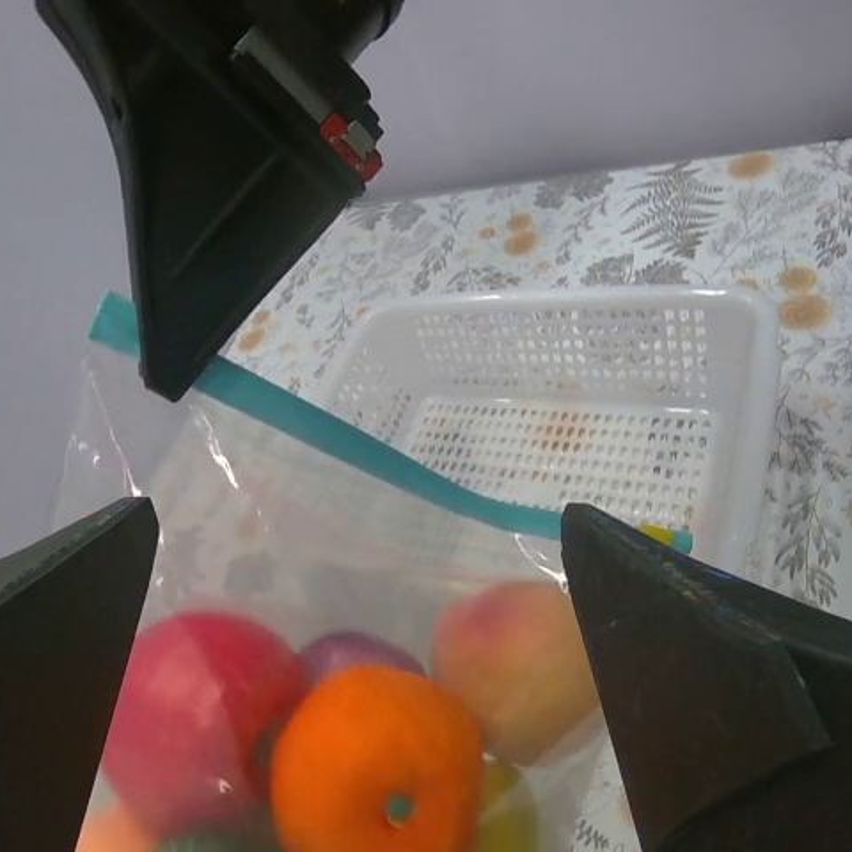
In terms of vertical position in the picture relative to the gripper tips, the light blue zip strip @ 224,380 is further up.
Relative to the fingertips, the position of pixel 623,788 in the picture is lower.
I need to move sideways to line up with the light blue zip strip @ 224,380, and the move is 4 centimetres left.
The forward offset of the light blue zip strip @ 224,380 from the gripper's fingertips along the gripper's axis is 7 centimetres.
